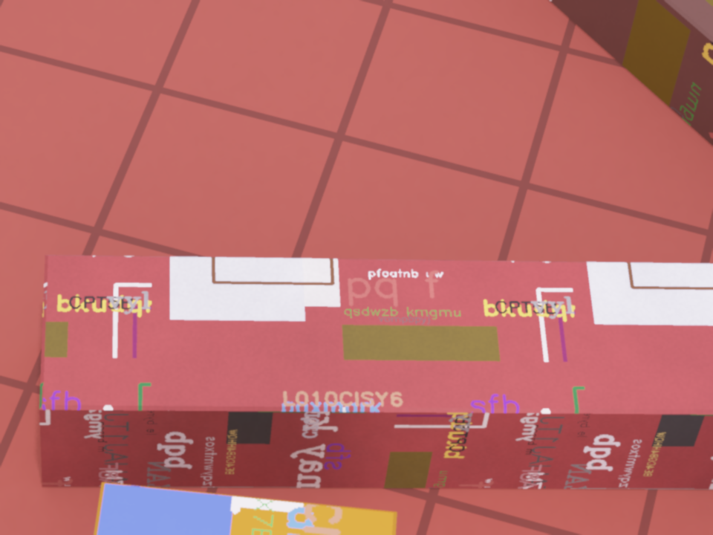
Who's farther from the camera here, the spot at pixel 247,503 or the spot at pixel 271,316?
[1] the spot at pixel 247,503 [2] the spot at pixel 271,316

2

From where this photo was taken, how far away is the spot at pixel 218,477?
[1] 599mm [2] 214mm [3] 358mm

1

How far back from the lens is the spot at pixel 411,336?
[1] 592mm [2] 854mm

1

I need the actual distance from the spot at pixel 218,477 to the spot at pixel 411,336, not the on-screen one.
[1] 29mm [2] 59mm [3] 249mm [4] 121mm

2

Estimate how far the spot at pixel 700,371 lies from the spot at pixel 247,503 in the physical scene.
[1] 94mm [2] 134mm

2

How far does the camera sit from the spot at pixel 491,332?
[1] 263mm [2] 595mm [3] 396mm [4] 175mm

2

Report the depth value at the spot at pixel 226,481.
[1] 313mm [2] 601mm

2

